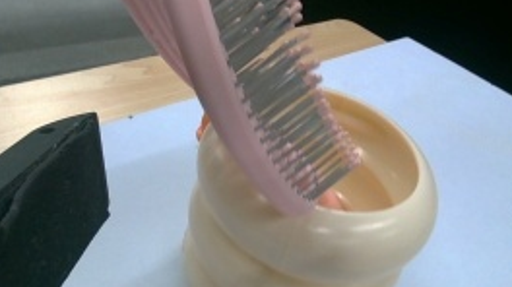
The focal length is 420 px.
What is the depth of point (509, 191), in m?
0.340
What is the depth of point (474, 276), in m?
0.264
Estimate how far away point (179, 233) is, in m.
0.245
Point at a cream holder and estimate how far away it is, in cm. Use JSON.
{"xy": [293, 276], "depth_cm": 15.7}
